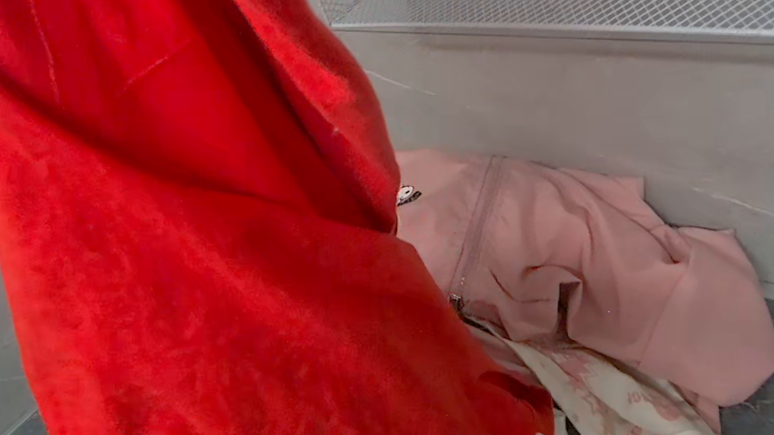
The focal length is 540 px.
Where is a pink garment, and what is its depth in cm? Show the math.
Pixel: (551, 248)
Opposite edges: (552, 339), (624, 177)
Apparent size = √((624 − 552)² + (339 − 177)²) = 177 px
Actual size ≈ 17.2 cm
Depth = focal length × actual size ÷ apparent size = 540 × 17.2 ÷ 177 = 52.5 cm
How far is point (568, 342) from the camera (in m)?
0.466
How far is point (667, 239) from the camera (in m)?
0.476
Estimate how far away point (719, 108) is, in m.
0.467
